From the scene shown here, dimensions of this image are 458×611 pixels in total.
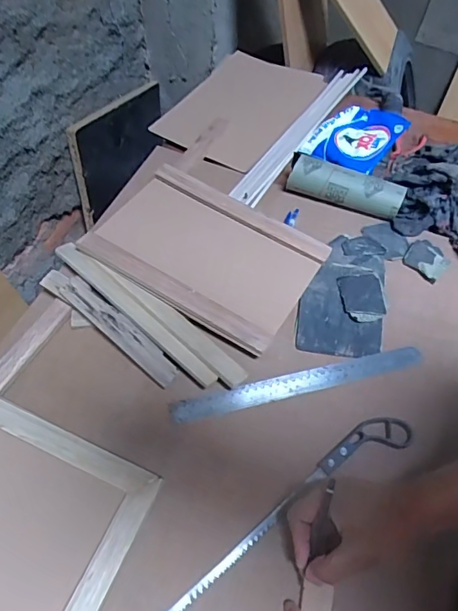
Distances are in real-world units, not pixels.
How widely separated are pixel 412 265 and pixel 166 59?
2.792ft

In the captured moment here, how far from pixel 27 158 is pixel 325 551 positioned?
0.90 meters

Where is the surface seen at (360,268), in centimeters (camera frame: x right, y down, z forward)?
(18.9, -5.3, 68.1)

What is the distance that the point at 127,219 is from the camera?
0.69 metres

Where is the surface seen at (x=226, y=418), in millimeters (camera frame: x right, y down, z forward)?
(-3, 136, 570)

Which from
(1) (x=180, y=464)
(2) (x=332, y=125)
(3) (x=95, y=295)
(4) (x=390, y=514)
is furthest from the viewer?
(2) (x=332, y=125)

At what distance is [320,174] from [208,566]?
0.56m

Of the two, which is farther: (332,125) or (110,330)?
(332,125)

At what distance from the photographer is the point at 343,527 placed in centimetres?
44.2

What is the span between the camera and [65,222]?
46.20 inches

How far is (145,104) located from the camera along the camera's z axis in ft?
3.82

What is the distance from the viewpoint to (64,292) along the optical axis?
62.3cm

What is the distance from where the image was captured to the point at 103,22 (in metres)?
1.02

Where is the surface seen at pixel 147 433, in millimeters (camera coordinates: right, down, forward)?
(-97, 153, 565)

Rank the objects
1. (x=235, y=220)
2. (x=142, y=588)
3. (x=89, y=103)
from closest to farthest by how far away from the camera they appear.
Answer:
(x=142, y=588)
(x=235, y=220)
(x=89, y=103)

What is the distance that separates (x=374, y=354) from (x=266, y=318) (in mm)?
148

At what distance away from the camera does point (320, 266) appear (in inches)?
26.71

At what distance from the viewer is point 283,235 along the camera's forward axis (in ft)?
2.29

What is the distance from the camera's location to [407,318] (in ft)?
2.10

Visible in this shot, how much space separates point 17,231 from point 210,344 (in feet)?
2.12

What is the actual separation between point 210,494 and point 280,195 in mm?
474

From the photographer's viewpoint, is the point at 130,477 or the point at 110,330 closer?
the point at 130,477

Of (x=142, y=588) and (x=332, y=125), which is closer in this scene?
(x=142, y=588)
